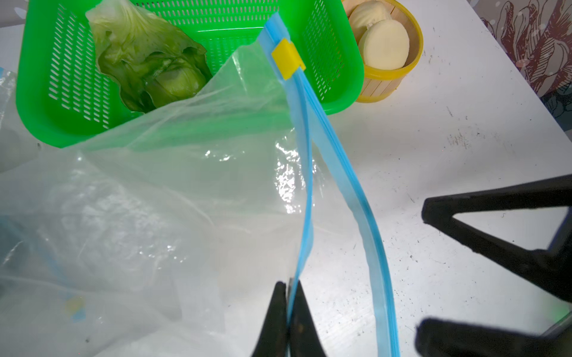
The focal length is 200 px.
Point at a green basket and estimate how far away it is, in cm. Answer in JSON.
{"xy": [68, 102], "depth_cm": 23.3}
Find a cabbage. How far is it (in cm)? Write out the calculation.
Pixel: (147, 56)
Endpoints: (109, 76), (176, 27)
Apparent size = √((176 - 109)² + (76 - 27)²) = 83 px
Actual size ≈ 9.8 cm
Depth = focal length × actual size / apparent size = 200 × 9.8 / 83 = 23.6 cm
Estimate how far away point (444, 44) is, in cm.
42.9
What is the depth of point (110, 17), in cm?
24.4
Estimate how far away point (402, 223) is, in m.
0.308
